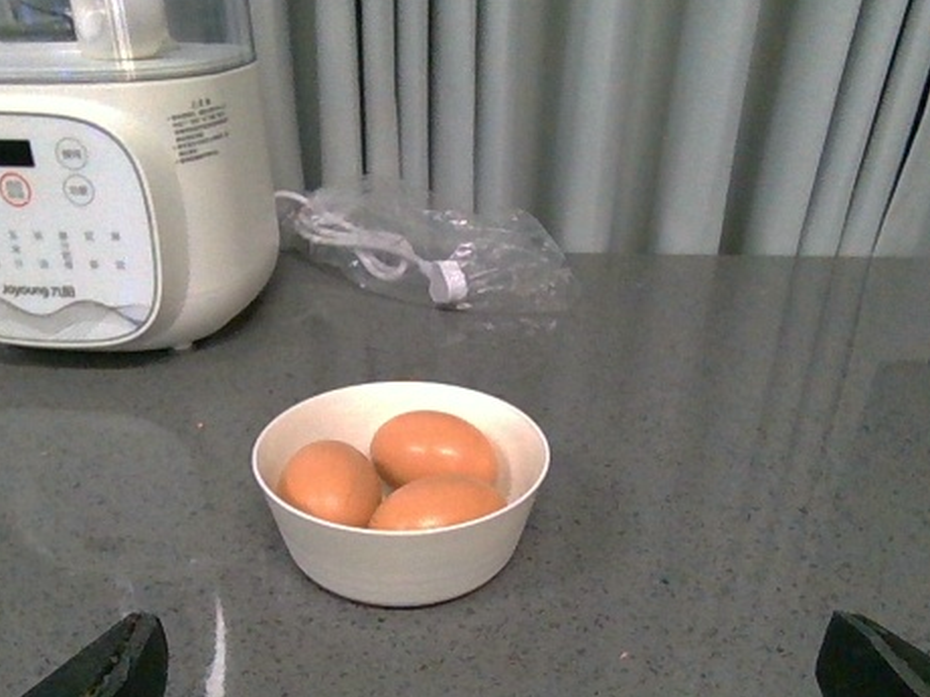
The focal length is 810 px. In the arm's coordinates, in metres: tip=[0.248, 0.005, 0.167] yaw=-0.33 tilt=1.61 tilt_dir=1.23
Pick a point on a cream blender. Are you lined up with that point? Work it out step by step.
Cream blender: at (77, 152)
Spot straight below the gripper: below the image
Gap right in the image ≈ -0.185 m
Gap up in the image ≈ 0.374 m
Image right, in the arm's axes = (cos(yaw), sin(yaw)) = (cos(-0.33), sin(-0.33)) = (0.946, -0.324)
Image up, in the arm's axes = (-sin(yaw), cos(yaw)) = (0.324, 0.946)
Move = gap right × image right + gap up × image up = -0.185 × (0.946, -0.324) + 0.374 × (0.324, 0.946) = (-0.054, 0.414) m
Goal = tip + move = (0.248, 0.005) + (-0.054, 0.414) = (0.194, 0.419) m
Distance to move = √((-0.054)² + 0.414²) = 0.418 m
Lined up (within 0.02 m)? 0.418 ≥ 0.02, so no
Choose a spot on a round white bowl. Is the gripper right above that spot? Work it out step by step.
Round white bowl: at (403, 546)
Spot straight below the gripper: below the image
Gap right in the image ≈ -0.014 m
Gap up in the image ≈ 0.154 m
Image right, in the arm's axes = (cos(yaw), sin(yaw)) = (cos(-0.33), sin(-0.33)) = (0.946, -0.324)
Image up, in the arm's axes = (-sin(yaw), cos(yaw)) = (0.324, 0.946)
Move = gap right × image right + gap up × image up = -0.014 × (0.946, -0.324) + 0.154 × (0.324, 0.946) = (0.037, 0.150) m
Goal = tip + move = (0.248, 0.005) + (0.037, 0.150) = (0.285, 0.155) m
Distance to move = √(0.037² + 0.150²) = 0.154 m
Lined up (within 0.02 m)? 0.154 ≥ 0.02, so no
